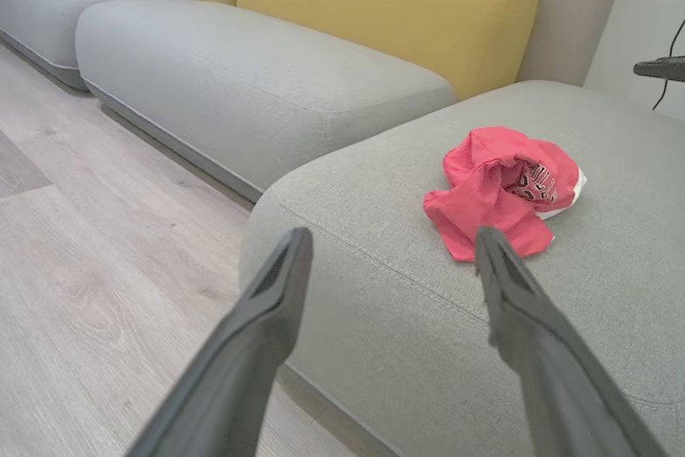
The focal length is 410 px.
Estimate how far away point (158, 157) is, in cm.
118.6
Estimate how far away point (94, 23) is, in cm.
122.9
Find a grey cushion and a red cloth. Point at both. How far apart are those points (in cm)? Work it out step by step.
Grey cushion: pixel (394, 353), depth ≈ 42.8 cm
Red cloth: pixel (506, 167), depth ≈ 42.7 cm
Offset across the image ≈ 22.5 cm
Depth offset = 42.8 - 42.7 = 0.1 cm
Total distance = √(offset across the image² + depth offset²) = √(22.5² + 0.1²) = 22.5 cm
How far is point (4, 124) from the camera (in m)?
1.207
